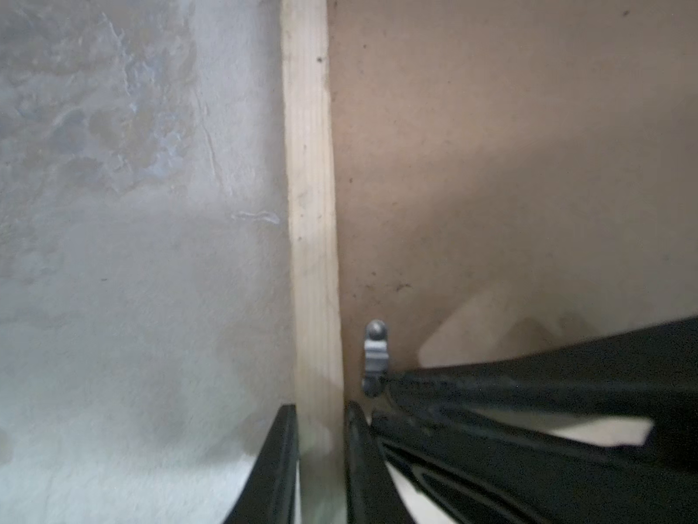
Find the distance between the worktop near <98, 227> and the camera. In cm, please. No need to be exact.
The worktop near <98, 227> sits about 9 cm away.

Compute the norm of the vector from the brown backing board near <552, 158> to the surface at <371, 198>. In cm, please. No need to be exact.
About 6 cm.

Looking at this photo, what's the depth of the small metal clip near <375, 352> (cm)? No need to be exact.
It's roughly 10 cm from the lens.

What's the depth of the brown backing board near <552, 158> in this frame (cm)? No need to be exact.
Estimated at 10 cm.

